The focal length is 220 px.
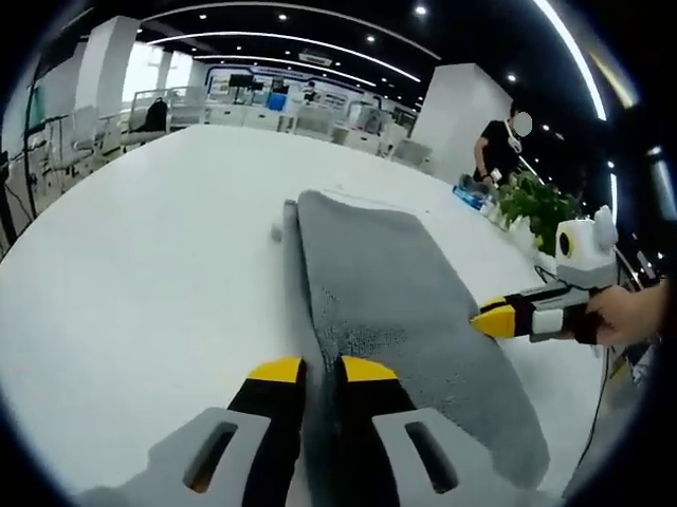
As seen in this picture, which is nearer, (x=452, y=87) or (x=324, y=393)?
(x=324, y=393)

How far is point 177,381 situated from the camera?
0.280 ft

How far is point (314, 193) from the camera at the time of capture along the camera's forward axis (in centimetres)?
22.8

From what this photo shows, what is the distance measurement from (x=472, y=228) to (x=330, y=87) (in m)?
6.179

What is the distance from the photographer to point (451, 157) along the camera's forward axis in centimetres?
252.1

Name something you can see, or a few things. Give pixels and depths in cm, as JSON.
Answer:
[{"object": "white table", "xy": [138, 263], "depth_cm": 13.2}, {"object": "grey towel", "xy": [390, 286], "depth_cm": 16.5}]

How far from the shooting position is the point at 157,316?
0.109m

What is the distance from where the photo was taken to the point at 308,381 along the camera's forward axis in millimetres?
100

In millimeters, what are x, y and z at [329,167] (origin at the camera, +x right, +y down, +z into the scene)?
(-1, -210, 494)

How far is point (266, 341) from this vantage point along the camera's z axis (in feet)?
0.415

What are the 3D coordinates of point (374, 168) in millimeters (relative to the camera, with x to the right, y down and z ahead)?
(139, -276, 649)

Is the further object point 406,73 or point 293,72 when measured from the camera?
point 293,72

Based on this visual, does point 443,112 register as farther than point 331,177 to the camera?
Yes

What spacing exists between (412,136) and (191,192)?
399.9 cm

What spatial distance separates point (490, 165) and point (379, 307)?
1.701 meters

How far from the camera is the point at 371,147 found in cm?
243.4

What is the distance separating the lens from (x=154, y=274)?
133 millimetres

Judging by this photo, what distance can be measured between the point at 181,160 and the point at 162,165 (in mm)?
44
